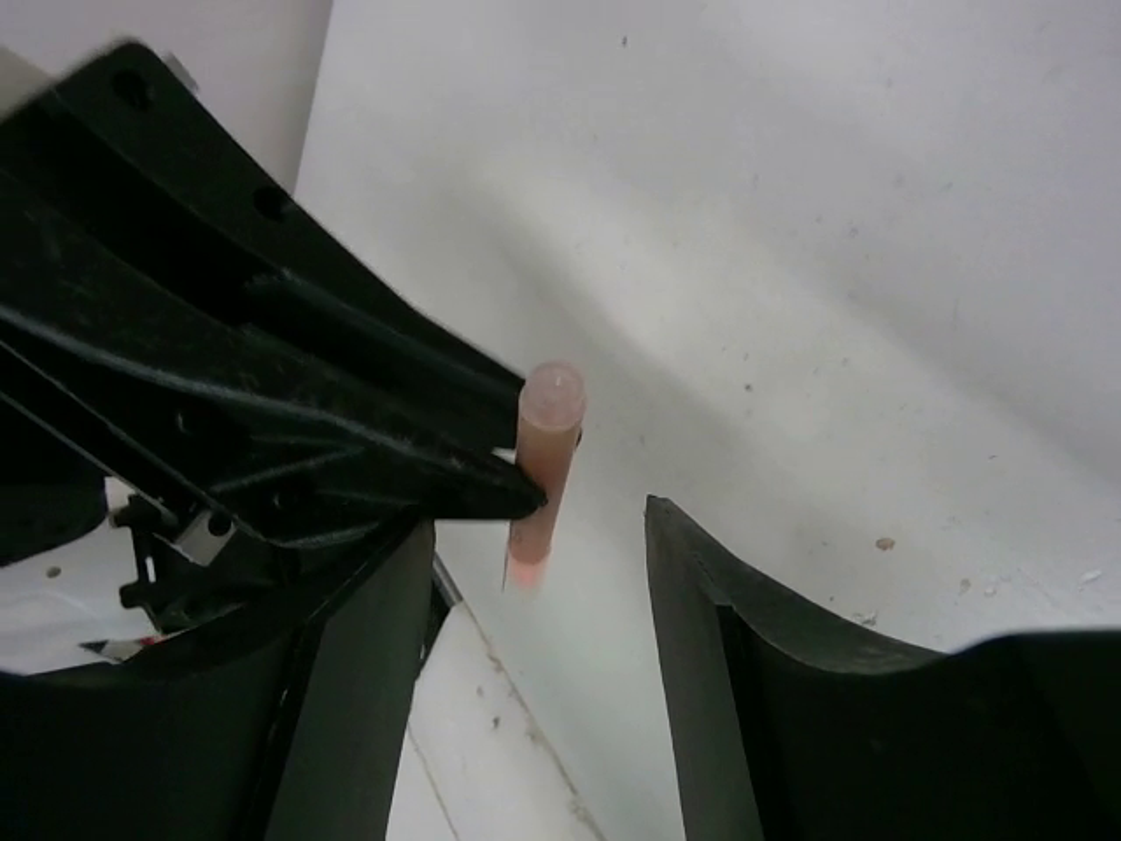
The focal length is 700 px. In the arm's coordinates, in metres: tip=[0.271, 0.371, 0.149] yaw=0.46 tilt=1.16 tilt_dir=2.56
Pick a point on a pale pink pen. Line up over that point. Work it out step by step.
Pale pink pen: at (550, 403)
Spot straight below the gripper: (539, 514)
Gap right in the image ≈ 0.027 m
Gap up in the image ≈ 0.021 m
Image right, in the arm's axes = (cos(yaw), sin(yaw)) = (cos(0.46), sin(0.46)) = (0.896, 0.444)
Image up, in the arm's axes = (-sin(yaw), cos(yaw)) = (-0.444, 0.896)
Move = gap right * image right + gap up * image up = 0.027 * (0.896, 0.444) + 0.021 * (-0.444, 0.896) = (0.015, 0.031) m
Target = tip + move = (0.271, 0.371) + (0.015, 0.031) = (0.286, 0.402) m
Distance to move = sqrt(0.015^2 + 0.031^2) = 0.034 m
Lined up before the move (within 0.02 m)? 0.034 >= 0.02, so no
